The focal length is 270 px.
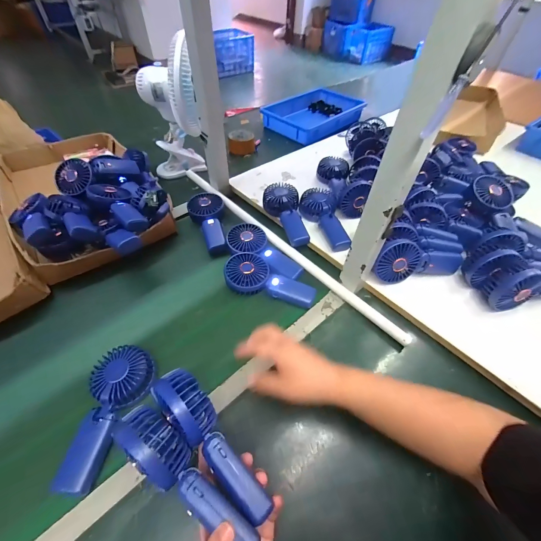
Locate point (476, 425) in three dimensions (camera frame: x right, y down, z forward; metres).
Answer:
(0.236, 0.178, 0.308)

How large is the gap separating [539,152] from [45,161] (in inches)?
60.46

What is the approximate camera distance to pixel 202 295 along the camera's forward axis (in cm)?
52.8

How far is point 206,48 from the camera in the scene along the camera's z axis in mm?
491

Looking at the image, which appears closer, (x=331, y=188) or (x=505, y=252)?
(x=505, y=252)

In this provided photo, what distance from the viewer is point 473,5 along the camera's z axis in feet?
0.689

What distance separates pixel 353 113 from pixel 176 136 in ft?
2.219

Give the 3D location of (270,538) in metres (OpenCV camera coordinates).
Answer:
(0.000, 0.286, 0.287)

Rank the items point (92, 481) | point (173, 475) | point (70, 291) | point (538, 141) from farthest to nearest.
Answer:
point (538, 141) > point (70, 291) > point (92, 481) > point (173, 475)

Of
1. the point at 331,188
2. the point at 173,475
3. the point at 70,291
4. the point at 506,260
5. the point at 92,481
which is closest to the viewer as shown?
the point at 173,475

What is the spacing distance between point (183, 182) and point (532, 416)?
34.25 inches

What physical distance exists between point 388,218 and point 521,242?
1.100 feet

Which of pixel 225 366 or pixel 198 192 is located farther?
pixel 198 192

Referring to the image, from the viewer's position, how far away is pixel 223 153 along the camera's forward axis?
0.644 meters

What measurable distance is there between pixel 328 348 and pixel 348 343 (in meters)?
0.037

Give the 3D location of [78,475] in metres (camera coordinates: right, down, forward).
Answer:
(-0.238, 0.255, 0.334)

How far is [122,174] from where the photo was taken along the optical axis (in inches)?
25.35

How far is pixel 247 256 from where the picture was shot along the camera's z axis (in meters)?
0.544

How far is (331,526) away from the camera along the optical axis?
33.3 cm

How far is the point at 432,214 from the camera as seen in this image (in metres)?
0.559

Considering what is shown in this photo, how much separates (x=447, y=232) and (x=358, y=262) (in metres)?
0.253

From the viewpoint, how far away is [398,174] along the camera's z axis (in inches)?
12.90
